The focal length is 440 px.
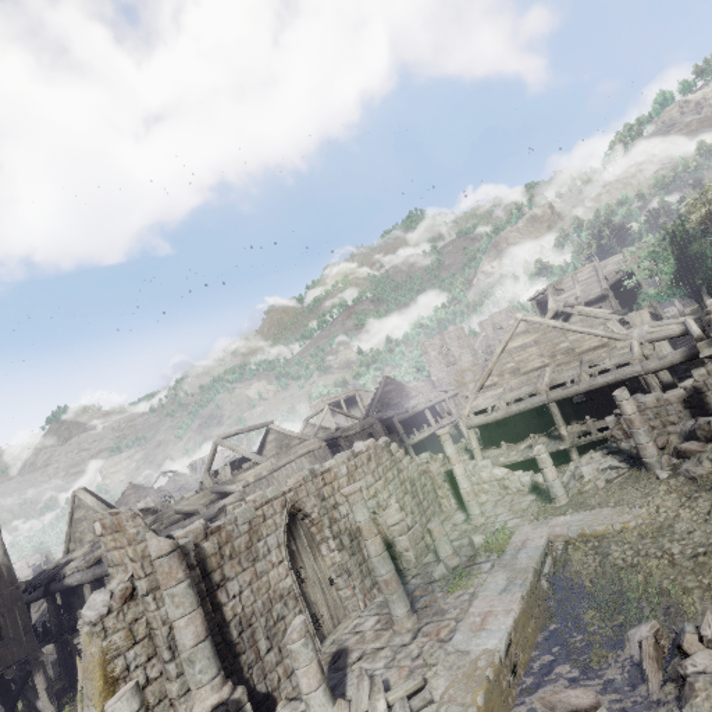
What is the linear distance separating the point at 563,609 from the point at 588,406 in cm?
1334

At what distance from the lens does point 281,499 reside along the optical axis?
14238 millimetres

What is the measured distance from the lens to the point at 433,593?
14.0m

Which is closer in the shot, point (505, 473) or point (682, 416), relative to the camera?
point (682, 416)

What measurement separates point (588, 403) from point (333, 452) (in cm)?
2642

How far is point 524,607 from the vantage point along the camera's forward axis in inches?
432

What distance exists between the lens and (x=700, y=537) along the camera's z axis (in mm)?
10633

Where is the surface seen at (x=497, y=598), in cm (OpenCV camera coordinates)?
(353, 602, 1136)

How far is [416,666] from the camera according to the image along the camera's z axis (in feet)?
35.1

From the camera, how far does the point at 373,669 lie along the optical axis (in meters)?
11.4

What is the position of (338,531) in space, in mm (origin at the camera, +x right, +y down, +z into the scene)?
(-561, 5940, 15540)

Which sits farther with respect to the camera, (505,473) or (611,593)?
(505,473)

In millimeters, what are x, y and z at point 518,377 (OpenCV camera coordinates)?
(8894, 1160, 24164)

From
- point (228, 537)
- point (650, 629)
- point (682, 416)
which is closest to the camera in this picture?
point (650, 629)

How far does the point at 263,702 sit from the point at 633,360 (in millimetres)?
18108

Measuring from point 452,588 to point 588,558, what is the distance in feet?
12.8

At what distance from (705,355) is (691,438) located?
139 inches

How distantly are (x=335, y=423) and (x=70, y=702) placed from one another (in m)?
46.9

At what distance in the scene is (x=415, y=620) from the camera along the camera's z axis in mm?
12532

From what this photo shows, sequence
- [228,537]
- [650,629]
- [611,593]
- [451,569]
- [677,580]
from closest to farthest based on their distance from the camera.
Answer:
[650,629] → [677,580] → [611,593] → [228,537] → [451,569]

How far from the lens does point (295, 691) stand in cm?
1200

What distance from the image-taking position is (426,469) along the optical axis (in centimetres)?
2191

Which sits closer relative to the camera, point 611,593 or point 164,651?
point 164,651
